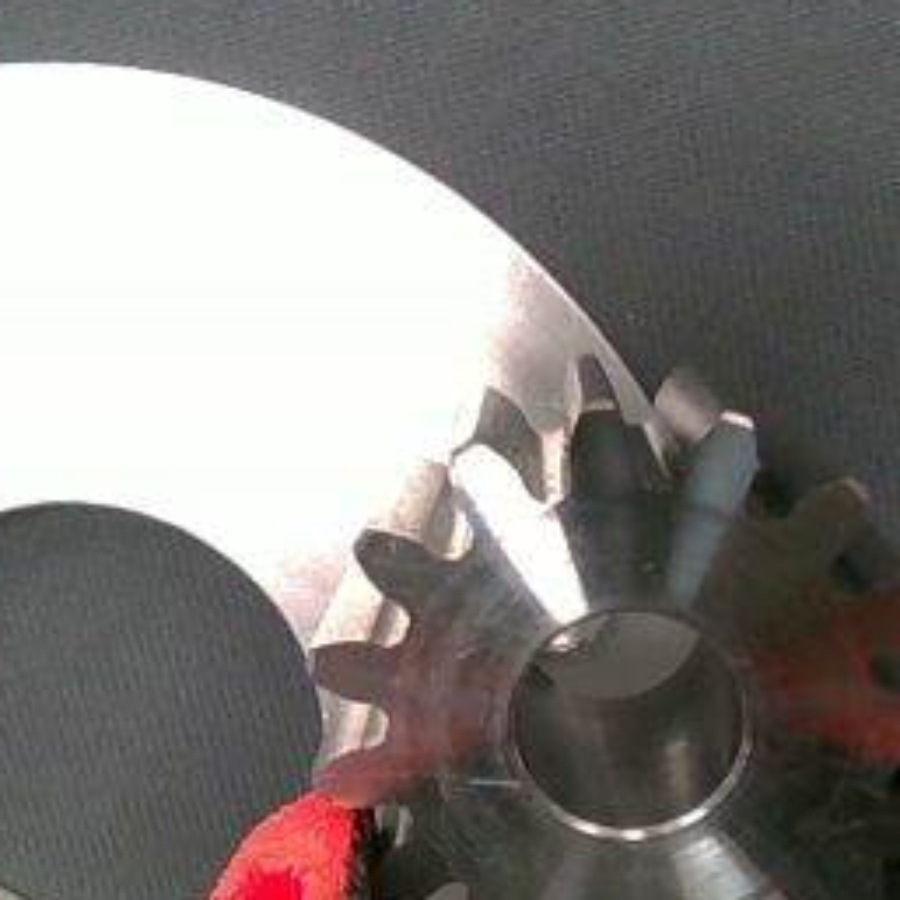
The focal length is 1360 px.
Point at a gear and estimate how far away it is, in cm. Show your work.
Position in the image: (691, 702)
Endpoints: (361, 539), (822, 826)
Span in pixels = sqrt((822 - 361)^2 + (826 - 539)^2) = 543 px
Real span ≈ 3.5 cm
Distance from the camera = focal length * real span / span in pixels = 1360 * 3.5 / 543 = 8.8 cm
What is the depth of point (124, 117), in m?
0.129
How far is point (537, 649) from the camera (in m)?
0.084
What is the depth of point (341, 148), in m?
0.130
